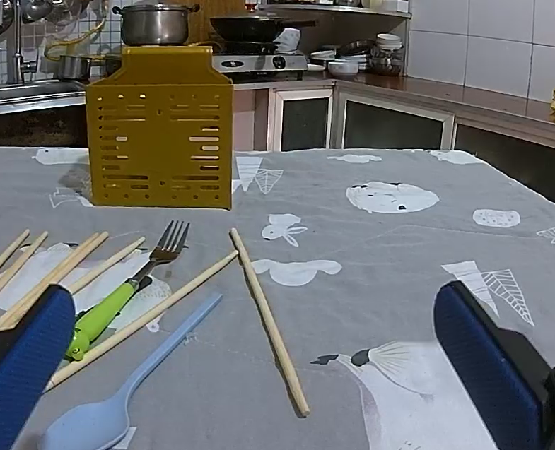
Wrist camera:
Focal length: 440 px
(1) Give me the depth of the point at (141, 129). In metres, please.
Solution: 0.417 m
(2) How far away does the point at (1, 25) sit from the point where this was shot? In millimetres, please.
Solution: 1034 mm
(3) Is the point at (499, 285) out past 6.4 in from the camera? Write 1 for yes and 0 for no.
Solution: 1
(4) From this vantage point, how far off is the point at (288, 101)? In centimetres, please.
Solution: 157.4 cm
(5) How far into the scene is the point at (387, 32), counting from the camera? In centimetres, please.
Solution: 203.3 cm
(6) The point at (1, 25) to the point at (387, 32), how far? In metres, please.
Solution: 1.785 m
